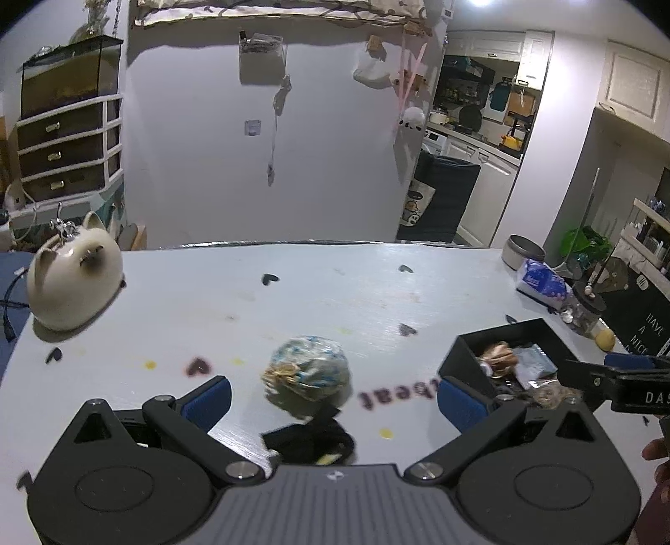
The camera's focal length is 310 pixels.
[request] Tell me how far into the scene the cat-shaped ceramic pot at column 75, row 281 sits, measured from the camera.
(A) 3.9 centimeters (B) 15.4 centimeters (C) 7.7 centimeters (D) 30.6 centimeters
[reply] D
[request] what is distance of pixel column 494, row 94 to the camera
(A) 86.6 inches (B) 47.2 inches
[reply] A
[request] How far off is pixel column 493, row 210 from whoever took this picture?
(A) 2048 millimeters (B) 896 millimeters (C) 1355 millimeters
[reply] A
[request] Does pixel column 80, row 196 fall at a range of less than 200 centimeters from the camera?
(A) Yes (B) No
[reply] A
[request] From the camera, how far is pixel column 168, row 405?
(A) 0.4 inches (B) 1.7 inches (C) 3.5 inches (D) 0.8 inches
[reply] C
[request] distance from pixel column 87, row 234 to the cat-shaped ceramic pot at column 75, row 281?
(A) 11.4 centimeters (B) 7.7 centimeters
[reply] B
